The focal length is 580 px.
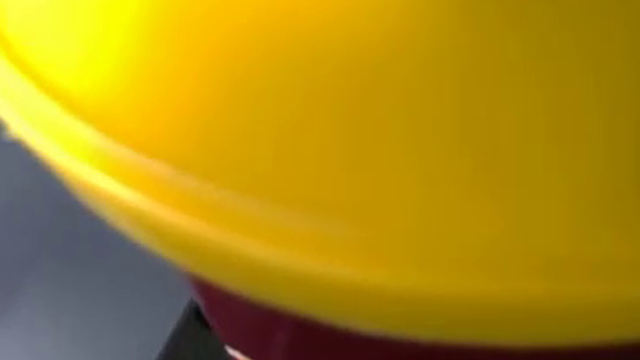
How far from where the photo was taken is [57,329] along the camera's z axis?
237mm

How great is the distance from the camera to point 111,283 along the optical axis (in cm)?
24.7

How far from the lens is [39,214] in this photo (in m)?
0.267

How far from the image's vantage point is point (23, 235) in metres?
0.261

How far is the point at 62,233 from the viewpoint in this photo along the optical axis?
0.857ft

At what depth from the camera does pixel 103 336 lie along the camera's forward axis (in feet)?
0.771

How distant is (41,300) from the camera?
0.244 metres
